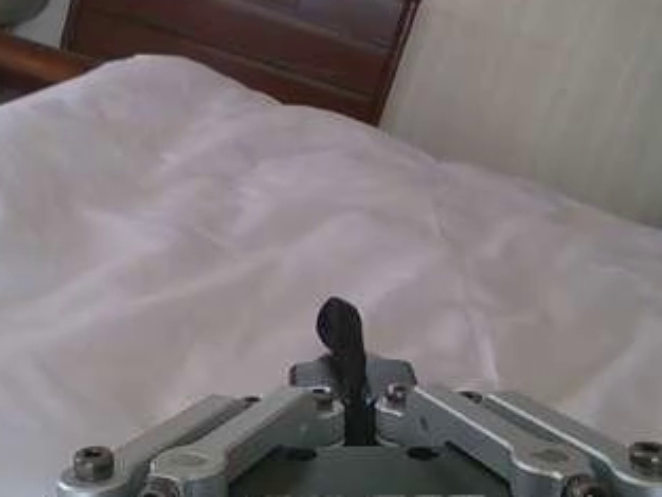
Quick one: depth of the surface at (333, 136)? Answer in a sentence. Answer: The distance between the lens and the surface at (333, 136) is 121.5 centimeters.
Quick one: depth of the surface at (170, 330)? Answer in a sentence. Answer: The distance between the lens and the surface at (170, 330) is 51.3 centimeters.
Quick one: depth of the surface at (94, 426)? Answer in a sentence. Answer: The distance between the lens and the surface at (94, 426) is 40.2 centimeters.
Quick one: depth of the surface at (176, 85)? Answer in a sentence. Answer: The distance between the lens and the surface at (176, 85) is 118.6 centimeters.
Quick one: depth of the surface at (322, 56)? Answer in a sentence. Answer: The distance between the lens and the surface at (322, 56) is 286.8 centimeters.
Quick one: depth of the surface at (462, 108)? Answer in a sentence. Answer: The distance between the lens and the surface at (462, 108) is 341.6 centimeters.
